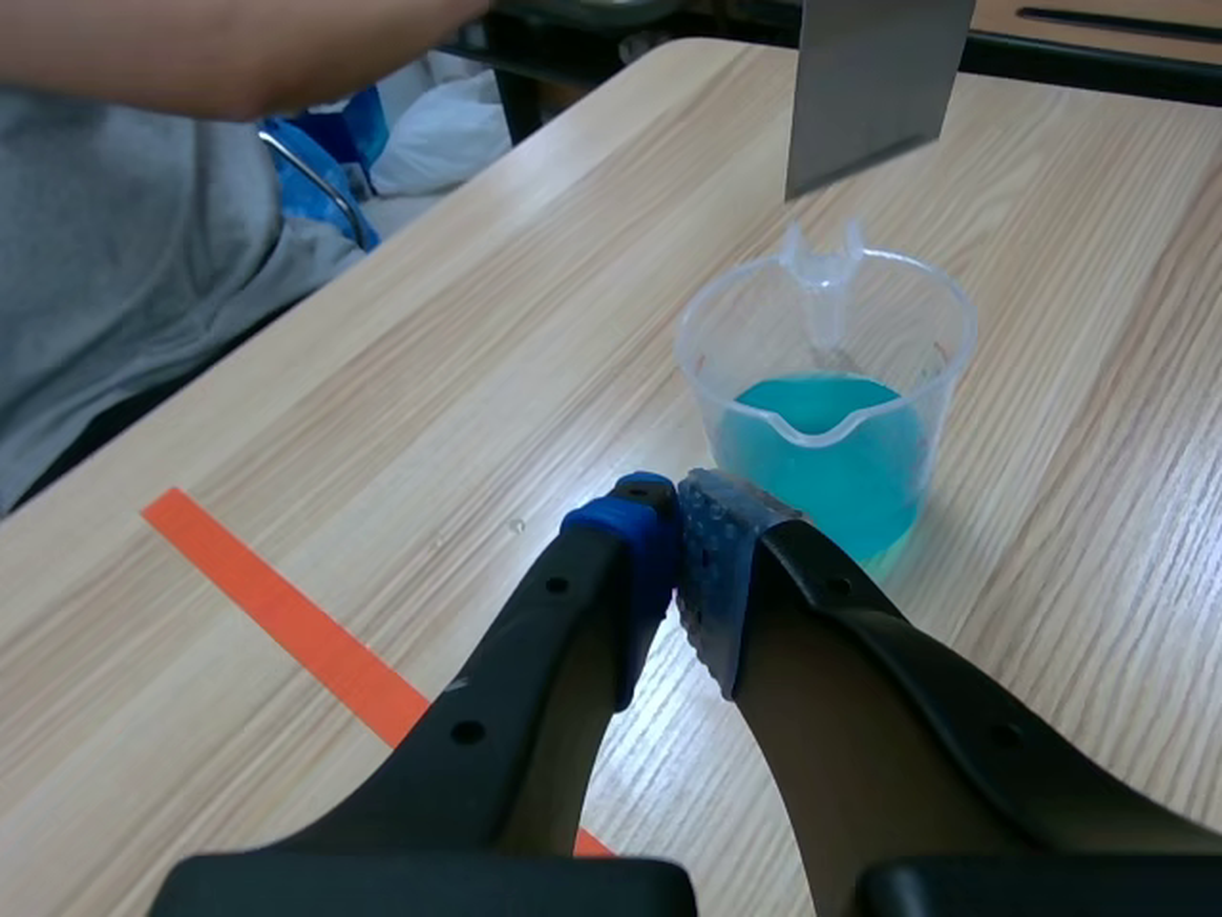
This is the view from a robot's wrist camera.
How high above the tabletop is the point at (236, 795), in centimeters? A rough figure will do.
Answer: 0 cm
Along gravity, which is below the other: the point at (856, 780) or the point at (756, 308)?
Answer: the point at (756, 308)
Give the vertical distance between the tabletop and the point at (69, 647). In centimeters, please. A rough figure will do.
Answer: 0 cm
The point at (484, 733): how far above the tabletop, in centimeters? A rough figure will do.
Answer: 19 cm
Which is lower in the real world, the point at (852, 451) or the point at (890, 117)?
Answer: the point at (852, 451)
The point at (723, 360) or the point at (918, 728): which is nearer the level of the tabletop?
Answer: the point at (723, 360)
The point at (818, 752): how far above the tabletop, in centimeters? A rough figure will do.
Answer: 17 cm
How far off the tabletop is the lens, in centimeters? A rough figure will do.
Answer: 25 cm
